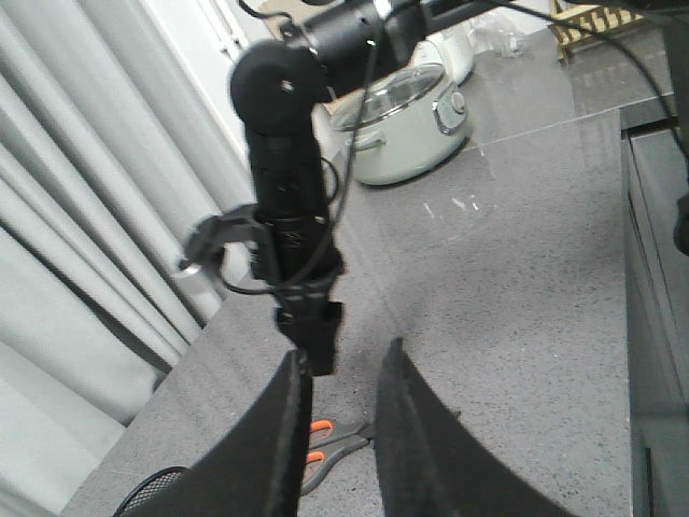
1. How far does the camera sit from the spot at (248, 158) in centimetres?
roughly 37.2 centimetres
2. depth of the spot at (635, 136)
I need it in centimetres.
roughly 84.2 centimetres
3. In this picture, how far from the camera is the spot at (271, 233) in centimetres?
roughly 38.9 centimetres
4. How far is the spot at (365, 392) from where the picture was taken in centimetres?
roughly 58.1 centimetres
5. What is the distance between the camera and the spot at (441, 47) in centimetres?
roughly 120.3 centimetres
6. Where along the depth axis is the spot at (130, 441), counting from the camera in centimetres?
roughly 70.6 centimetres
